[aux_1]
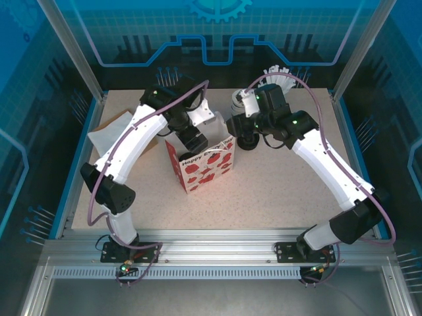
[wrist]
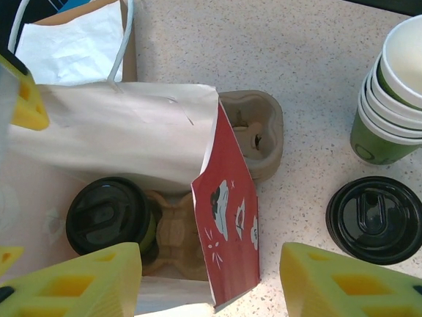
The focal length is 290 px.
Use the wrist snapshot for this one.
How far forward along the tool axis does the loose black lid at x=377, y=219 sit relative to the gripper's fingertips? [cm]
17.6
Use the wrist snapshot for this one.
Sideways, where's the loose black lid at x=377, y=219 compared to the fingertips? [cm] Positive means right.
18.4
